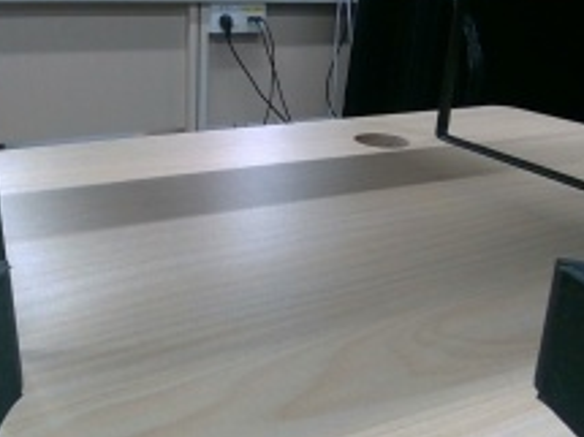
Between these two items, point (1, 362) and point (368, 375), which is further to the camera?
point (368, 375)

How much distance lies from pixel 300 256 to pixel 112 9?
1181mm

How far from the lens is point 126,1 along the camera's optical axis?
1.367 metres

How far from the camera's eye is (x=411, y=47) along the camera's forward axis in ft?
4.544

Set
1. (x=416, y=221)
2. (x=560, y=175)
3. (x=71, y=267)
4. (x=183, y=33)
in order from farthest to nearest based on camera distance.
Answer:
(x=183, y=33), (x=560, y=175), (x=416, y=221), (x=71, y=267)

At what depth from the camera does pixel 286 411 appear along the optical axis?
0.238m

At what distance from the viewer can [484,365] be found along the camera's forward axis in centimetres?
28.8

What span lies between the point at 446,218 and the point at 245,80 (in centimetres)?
122.4

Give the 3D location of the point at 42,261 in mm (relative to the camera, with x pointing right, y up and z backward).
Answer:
(-154, -27, -349)

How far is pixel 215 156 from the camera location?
578 mm

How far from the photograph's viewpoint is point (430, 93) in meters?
1.423

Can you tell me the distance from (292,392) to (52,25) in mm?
1293

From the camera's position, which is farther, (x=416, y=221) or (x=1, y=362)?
(x=416, y=221)

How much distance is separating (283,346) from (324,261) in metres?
0.103

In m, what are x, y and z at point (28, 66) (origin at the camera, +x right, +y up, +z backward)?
(-0.603, 0.349, -1.308)

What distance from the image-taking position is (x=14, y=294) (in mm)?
313

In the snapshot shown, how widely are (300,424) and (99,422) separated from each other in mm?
79

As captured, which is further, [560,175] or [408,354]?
[560,175]

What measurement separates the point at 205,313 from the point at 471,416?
0.137 meters

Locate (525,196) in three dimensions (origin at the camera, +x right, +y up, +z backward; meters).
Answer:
(0.199, 0.018, -0.532)

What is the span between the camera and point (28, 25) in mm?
1278

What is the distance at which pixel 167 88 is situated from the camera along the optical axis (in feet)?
4.910

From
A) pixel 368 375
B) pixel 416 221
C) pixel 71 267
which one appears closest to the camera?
pixel 368 375
